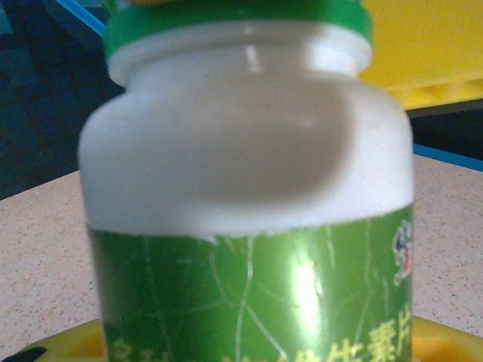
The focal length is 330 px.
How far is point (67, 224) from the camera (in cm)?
41.2
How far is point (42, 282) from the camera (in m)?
0.332
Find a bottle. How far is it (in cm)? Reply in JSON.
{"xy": [246, 170], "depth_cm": 4.4}
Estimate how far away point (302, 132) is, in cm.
4.5
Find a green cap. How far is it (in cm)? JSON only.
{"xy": [131, 22], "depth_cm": 4.8}
